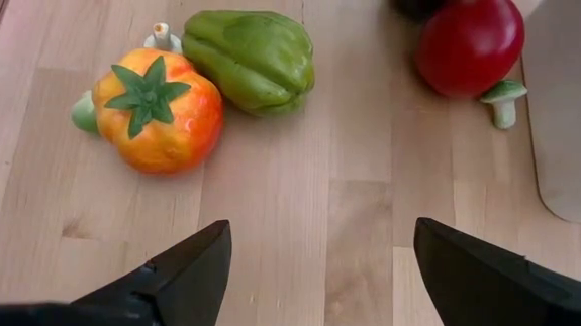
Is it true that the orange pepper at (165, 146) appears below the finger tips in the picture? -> No
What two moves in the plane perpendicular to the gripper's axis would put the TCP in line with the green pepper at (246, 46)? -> Left: 3.7 cm / up: 6.3 cm
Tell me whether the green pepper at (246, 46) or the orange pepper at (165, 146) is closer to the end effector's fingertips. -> The orange pepper
